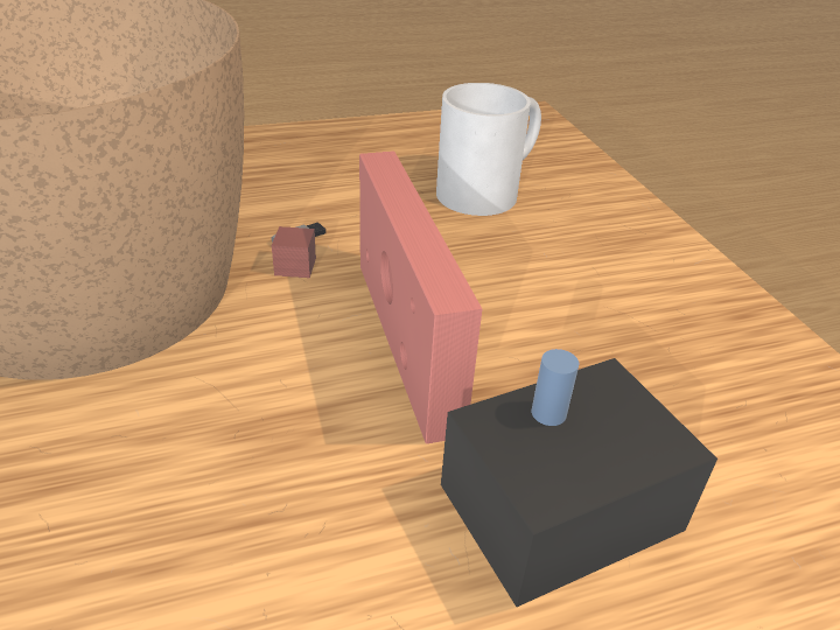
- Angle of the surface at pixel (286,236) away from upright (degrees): 90
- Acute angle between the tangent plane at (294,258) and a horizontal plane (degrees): 90
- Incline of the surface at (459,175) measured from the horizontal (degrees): 90
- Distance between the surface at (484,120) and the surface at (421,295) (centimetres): 23.3
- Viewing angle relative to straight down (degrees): 52
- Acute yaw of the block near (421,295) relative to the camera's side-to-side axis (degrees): 75
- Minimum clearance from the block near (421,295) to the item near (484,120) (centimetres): 9.5
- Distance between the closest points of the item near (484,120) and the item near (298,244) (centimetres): 12.9
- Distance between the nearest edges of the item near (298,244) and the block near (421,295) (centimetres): 3.4
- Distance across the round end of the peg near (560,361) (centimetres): 1.6
